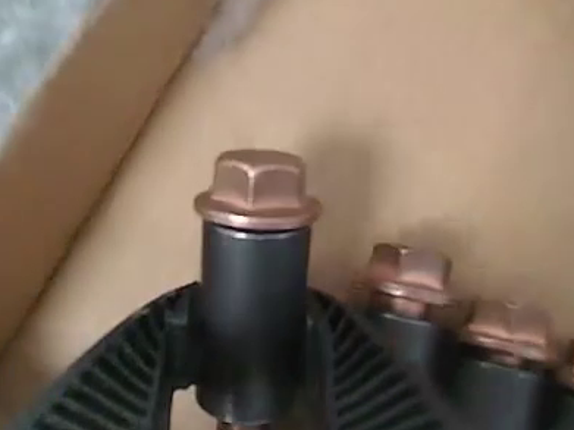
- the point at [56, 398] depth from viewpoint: 4 in
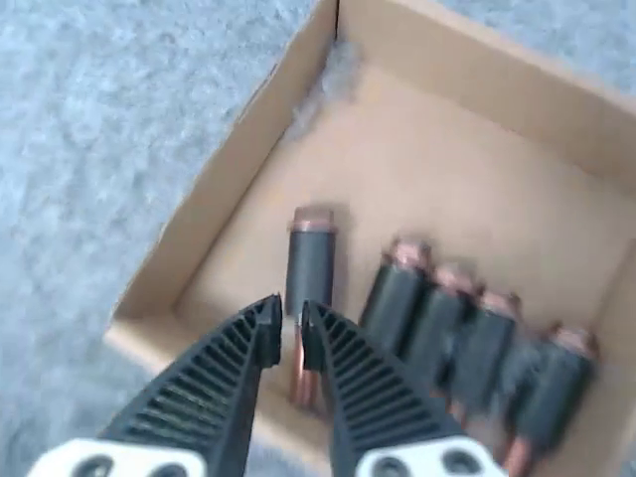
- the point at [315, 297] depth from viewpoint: 7 in
